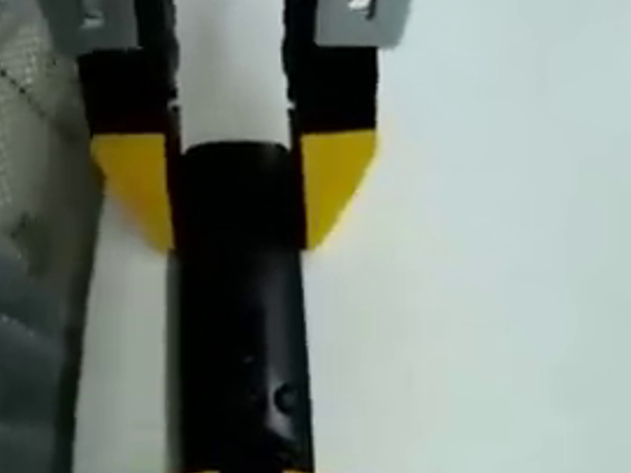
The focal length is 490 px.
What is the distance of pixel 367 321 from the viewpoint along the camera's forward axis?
158 mm

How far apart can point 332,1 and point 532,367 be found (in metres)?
0.135

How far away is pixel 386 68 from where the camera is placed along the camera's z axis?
7.94 inches

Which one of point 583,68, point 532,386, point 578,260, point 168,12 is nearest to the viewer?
point 168,12

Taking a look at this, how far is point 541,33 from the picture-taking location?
0.229 metres

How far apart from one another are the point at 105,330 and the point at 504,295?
138mm

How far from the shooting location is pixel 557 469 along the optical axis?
0.146 metres

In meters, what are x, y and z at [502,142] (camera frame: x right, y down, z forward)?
(0.079, -0.039, 0.194)

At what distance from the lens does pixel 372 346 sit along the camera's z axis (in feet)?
0.509

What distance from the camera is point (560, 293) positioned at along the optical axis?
0.562 feet

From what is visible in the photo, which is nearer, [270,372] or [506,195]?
[270,372]

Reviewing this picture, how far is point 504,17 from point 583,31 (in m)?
0.057

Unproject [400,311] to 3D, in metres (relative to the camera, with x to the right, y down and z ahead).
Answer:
(0.028, 0.025, 0.161)

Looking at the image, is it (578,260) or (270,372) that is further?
(578,260)

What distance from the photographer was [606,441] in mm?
151

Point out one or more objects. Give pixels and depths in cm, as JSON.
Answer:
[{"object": "remote", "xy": [242, 311], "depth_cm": 14.1}]

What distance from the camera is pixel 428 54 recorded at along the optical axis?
0.208 metres

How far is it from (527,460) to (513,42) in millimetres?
189
